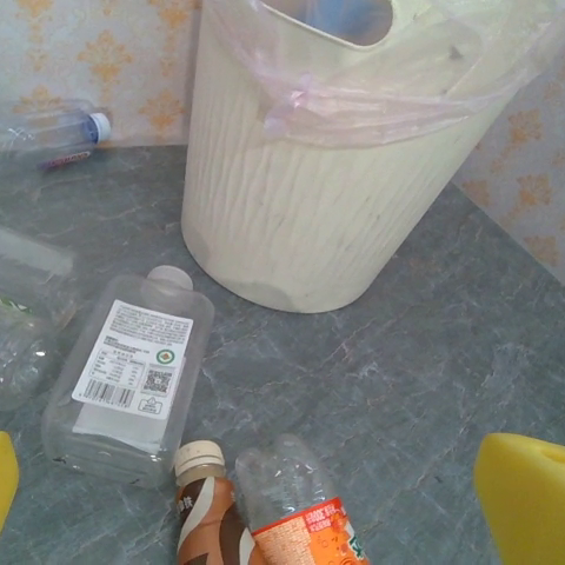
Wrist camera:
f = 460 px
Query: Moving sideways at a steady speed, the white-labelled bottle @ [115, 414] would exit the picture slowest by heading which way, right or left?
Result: right
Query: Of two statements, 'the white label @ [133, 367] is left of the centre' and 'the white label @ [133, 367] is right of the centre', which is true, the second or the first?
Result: the first
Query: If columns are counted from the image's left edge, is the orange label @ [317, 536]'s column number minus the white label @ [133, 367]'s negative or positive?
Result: positive
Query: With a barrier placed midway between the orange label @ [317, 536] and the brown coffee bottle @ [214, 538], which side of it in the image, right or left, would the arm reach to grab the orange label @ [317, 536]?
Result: right
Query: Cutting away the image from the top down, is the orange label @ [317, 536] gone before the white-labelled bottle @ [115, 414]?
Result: no
